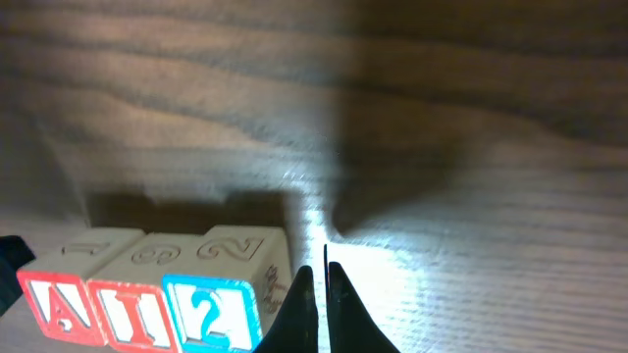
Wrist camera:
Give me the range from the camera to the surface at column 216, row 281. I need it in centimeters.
9.0
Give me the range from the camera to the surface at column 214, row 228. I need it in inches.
4.6
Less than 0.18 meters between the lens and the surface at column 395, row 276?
yes
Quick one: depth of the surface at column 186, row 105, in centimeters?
10.6
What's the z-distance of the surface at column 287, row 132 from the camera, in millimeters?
101
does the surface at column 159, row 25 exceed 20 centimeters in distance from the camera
no
